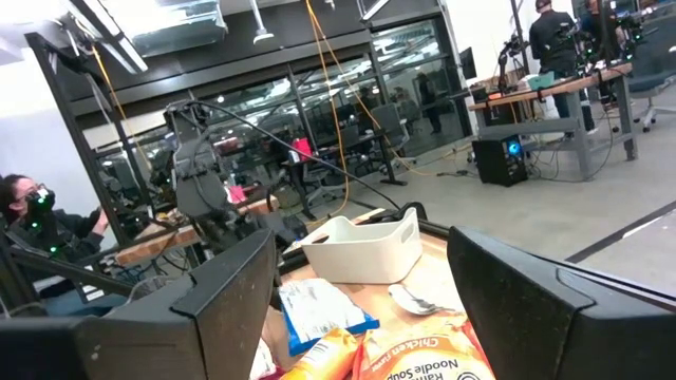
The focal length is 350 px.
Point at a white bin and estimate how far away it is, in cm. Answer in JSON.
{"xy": [359, 245], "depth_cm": 54.8}
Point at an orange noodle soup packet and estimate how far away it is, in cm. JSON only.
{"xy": [391, 358], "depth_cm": 33.4}
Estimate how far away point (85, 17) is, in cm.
249.9
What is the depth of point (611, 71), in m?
2.659
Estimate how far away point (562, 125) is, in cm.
289.4
